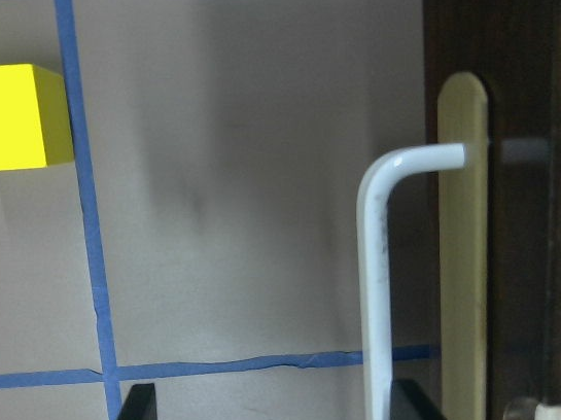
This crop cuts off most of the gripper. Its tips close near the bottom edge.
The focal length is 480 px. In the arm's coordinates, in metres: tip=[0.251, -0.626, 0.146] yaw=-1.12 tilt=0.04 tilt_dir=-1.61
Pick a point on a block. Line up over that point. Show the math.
Block: pixel (3, 114)
Where the gripper would land: (247, 287)
Error right in the image ≈ -0.124 m
Error up in the image ≈ 0.107 m
Image right, in the arm's axes = (cos(yaw), sin(yaw)) = (cos(-1.12), sin(-1.12)) = (0.436, -0.900)
Image up, in the arm's axes = (-sin(yaw), cos(yaw)) = (0.900, 0.436)
Move = error right × image right + error up × image up = -0.124 × (0.436, -0.900) + 0.107 × (0.900, 0.436) = (0.042, 0.158) m
Goal = tip + move = (0.251, -0.626) + (0.042, 0.158) = (0.293, -0.468) m
Distance to move = √(0.042² + 0.158²) = 0.163 m
Already lined up (within 0.02 m)? 0.163 ≥ 0.02, so no
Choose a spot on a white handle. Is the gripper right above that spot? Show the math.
White handle: pixel (397, 165)
Where the gripper would land: (247, 287)
Error right in the image ≈ 0.039 m
Error up in the image ≈ 0.078 m
Image right, in the arm's axes = (cos(yaw), sin(yaw)) = (cos(-1.12), sin(-1.12)) = (0.436, -0.900)
Image up, in the arm's axes = (-sin(yaw), cos(yaw)) = (0.900, 0.436)
Move = error right × image right + error up × image up = 0.039 × (0.436, -0.900) + 0.078 × (0.900, 0.436) = (0.087, -0.001) m
Goal = tip + move = (0.251, -0.626) + (0.087, -0.001) = (0.338, -0.627) m
Distance to move = √(0.087² + (-0.001)²) = 0.087 m
Lined up (within 0.02 m)? 0.087 ≥ 0.02, so no
